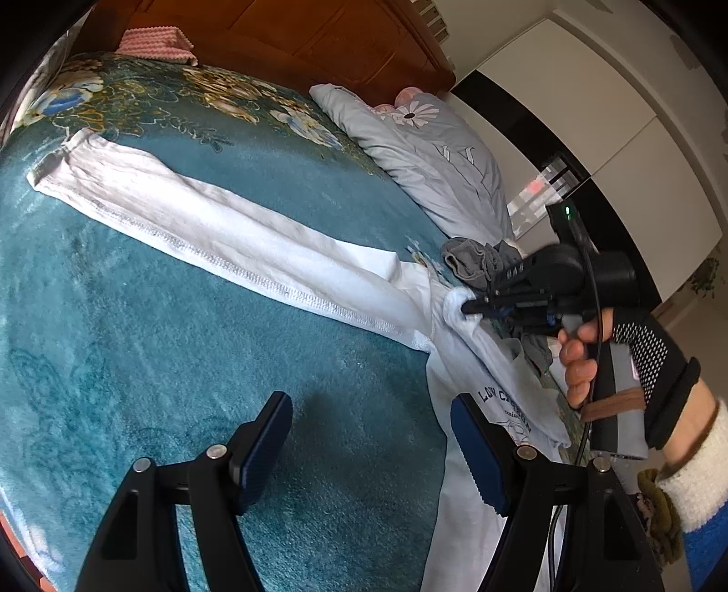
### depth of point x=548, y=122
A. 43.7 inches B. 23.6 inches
A

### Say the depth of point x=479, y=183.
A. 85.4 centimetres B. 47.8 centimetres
A

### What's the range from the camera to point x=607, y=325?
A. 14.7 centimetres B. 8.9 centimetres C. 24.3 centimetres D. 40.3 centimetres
A

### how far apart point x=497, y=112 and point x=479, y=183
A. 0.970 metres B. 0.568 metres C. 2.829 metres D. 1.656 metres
A

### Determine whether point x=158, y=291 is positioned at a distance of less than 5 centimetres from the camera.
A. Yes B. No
B

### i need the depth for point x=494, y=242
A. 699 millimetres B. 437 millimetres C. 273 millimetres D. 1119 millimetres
A

